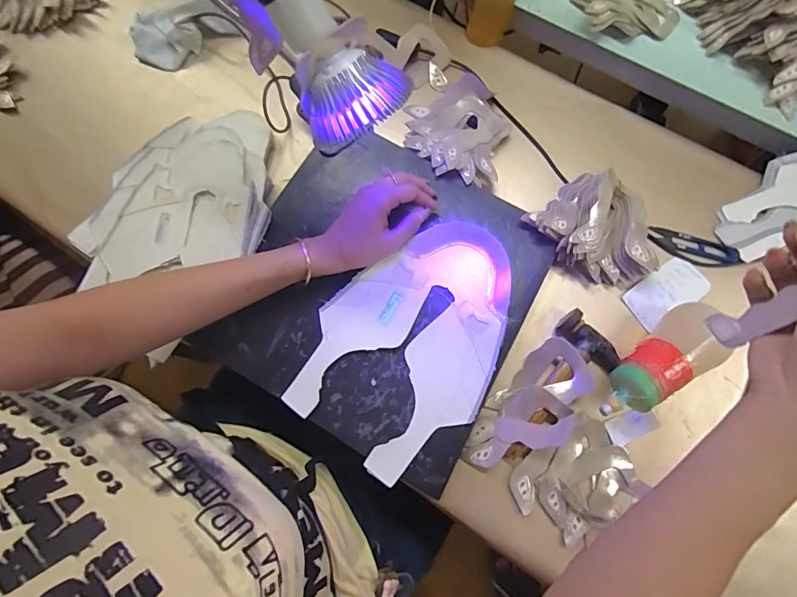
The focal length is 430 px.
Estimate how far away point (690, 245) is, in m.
0.502
